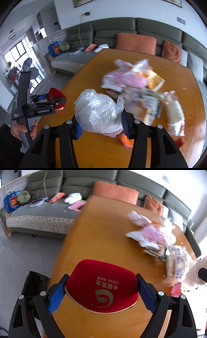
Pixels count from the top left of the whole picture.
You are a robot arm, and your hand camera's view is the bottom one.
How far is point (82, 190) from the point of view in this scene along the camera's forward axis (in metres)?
0.874

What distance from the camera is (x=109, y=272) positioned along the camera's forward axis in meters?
0.094

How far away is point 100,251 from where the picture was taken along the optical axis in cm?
21.8

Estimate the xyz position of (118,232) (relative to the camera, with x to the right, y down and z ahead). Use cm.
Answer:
(5.0, -6.9, 27.4)

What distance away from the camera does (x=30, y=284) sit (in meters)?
0.517

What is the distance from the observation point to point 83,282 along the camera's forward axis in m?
0.088

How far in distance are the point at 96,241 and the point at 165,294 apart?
7.96 inches

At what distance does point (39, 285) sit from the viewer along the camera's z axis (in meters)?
0.596

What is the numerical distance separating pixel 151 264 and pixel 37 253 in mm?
1149

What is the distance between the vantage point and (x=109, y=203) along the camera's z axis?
40.0 centimetres

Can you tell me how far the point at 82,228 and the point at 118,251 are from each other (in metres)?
0.130

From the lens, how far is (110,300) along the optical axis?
8.3cm

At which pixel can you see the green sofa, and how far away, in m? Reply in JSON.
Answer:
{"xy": [76, 181], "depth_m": 0.817}

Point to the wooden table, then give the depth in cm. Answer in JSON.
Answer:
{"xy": [99, 237], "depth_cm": 24.5}

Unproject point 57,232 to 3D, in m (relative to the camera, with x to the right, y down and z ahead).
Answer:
(-0.431, -0.207, 0.728)

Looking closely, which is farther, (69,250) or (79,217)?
(79,217)

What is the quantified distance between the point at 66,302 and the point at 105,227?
24.0 cm

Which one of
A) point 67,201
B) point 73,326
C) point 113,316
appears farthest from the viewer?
point 67,201

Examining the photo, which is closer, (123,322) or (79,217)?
(123,322)
